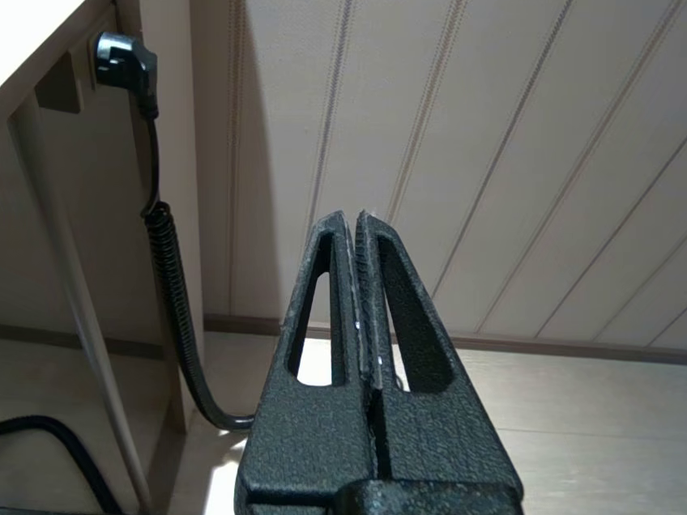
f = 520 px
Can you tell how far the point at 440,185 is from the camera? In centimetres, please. 80.5
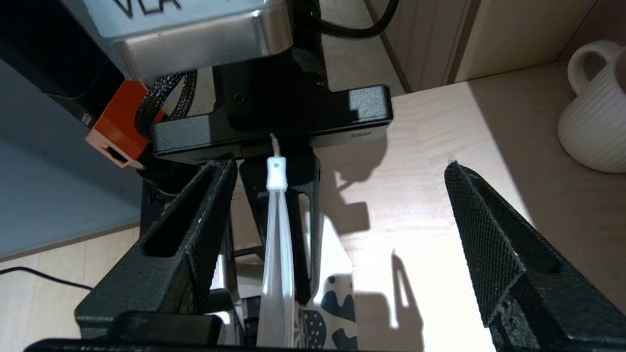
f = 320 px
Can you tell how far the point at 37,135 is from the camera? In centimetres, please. 76.3
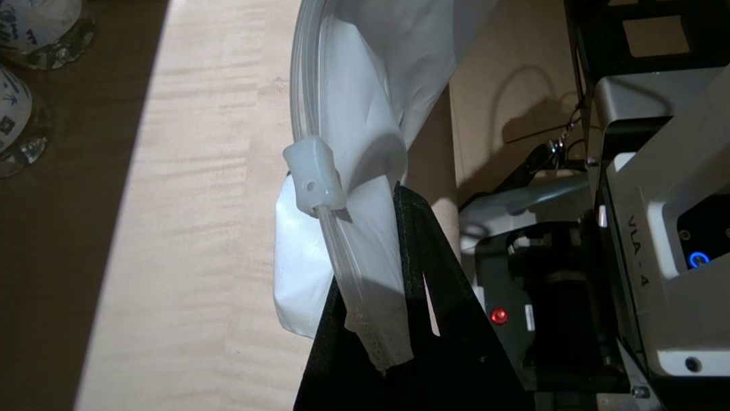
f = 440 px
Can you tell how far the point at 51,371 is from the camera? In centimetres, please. 23.0
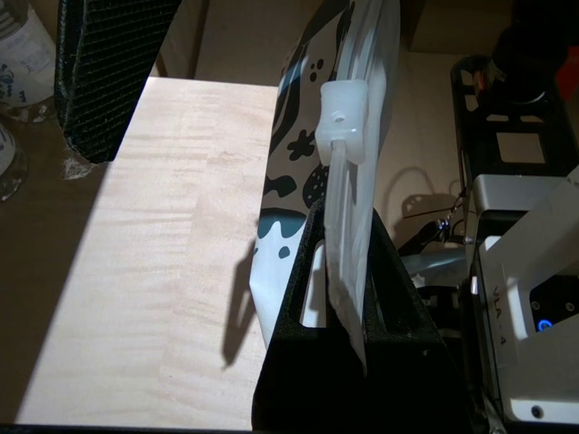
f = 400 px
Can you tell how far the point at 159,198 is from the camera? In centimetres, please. 31.3
